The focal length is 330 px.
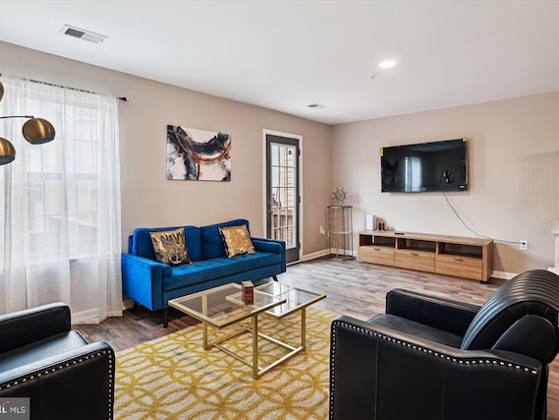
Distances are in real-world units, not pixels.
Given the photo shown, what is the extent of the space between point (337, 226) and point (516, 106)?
10.9 ft

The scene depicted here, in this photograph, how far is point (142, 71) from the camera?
345 cm

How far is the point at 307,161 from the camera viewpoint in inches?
234

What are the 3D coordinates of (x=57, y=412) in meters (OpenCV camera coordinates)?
(-0.86, 0.78, 1.25)

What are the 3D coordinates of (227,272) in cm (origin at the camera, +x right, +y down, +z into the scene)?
(-58, 70, 362)

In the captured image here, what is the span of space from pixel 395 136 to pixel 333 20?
354cm

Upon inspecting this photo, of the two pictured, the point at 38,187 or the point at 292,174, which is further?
the point at 292,174

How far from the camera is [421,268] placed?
497 centimetres

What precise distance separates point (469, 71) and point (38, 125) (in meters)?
3.91

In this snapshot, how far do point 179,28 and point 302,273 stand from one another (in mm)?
3587

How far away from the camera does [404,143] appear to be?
18.2 feet

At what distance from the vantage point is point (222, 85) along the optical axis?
3.92 metres

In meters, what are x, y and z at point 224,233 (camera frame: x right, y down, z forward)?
(-0.69, 0.30, 4.11)

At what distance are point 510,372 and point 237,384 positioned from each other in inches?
62.3

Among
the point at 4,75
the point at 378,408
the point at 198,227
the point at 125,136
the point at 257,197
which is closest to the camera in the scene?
the point at 378,408

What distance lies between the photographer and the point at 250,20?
8.03 ft

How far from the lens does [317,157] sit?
20.2 feet

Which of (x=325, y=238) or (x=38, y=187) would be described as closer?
(x=38, y=187)

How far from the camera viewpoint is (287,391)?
2081mm

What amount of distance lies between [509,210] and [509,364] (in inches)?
165

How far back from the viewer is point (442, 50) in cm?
300

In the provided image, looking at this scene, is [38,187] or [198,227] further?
[198,227]

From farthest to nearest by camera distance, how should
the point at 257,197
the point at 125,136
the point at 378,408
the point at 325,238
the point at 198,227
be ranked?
1. the point at 325,238
2. the point at 257,197
3. the point at 198,227
4. the point at 125,136
5. the point at 378,408
